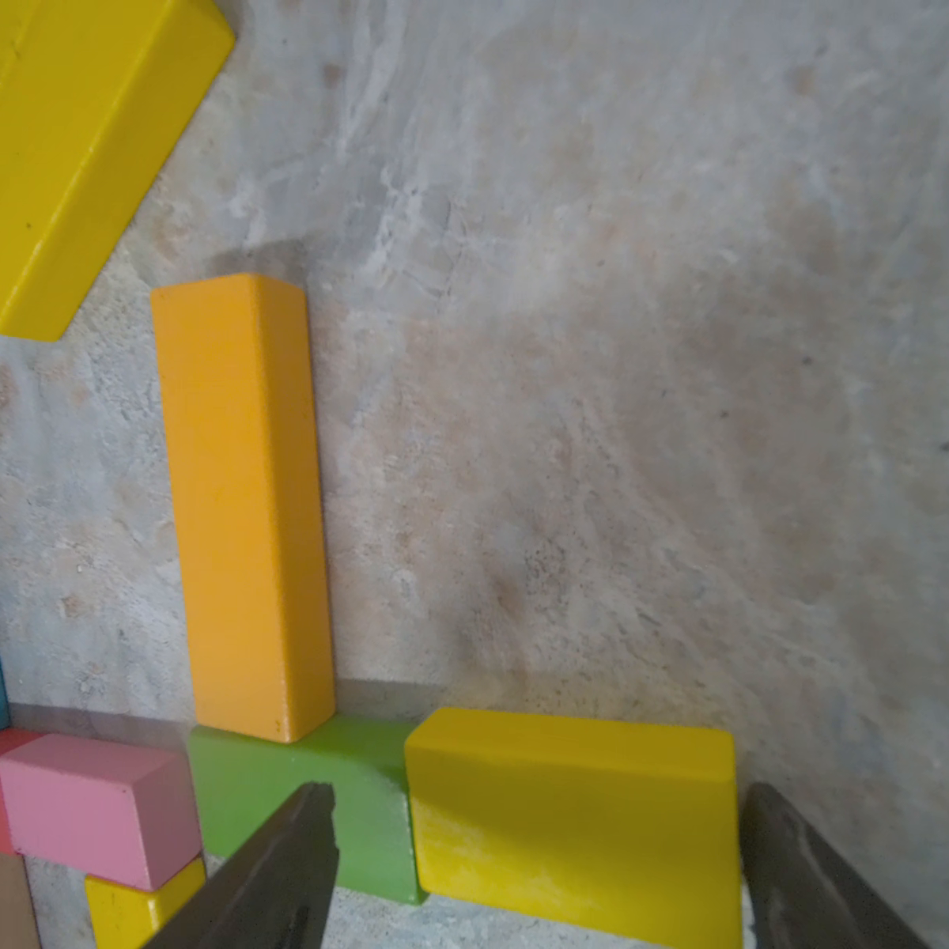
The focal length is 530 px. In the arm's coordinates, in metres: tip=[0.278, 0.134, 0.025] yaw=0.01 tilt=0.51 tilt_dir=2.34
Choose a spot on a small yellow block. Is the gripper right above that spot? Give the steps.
Small yellow block: pixel (129, 914)
Going straight down, the gripper lands at: (533, 805)
Offset right in the picture ≈ -0.116 m
Offset up in the picture ≈ -0.058 m
Picture right, in the arm's axes = (cos(yaw), sin(yaw)) = (cos(0.01), sin(0.01)) = (1.000, 0.010)
Picture up, in the arm's axes = (-sin(yaw), cos(yaw)) = (-0.010, 1.000)
Move = offset right * picture right + offset up * picture up = -0.116 * (1.000, 0.010) + (-0.058) * (-0.010, 1.000) = (-0.115, -0.059) m
New position = tip + move = (0.278, 0.134) + (-0.115, -0.059) = (0.163, 0.075) m
Length of the move = sqrt((-0.115)^2 + (-0.059)^2) = 0.129 m
Lined up (within 0.02 m)? 0.129 >= 0.02, so no
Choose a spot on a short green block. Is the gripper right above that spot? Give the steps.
Short green block: pixel (250, 773)
Going straight down, the gripper lands at: (533, 805)
Offset right in the picture ≈ -0.068 m
Offset up in the picture ≈ -0.009 m (as if seen from straight overhead; perspective puts the point's pixel above the landing spot)
Picture right, in the arm's axes = (cos(yaw), sin(yaw)) = (cos(0.01), sin(0.01)) = (1.000, 0.010)
Picture up, in the arm's axes = (-sin(yaw), cos(yaw)) = (-0.010, 1.000)
Move = offset right * picture right + offset up * picture up = -0.068 * (1.000, 0.010) + (-0.009) * (-0.010, 1.000) = (-0.068, -0.010) m
New position = tip + move = (0.278, 0.134) + (-0.068, -0.010) = (0.210, 0.124) m
Length of the move = sqrt((-0.068)^2 + (-0.010)^2) = 0.069 m
Lined up (within 0.02 m)? 0.069 >= 0.02, so no
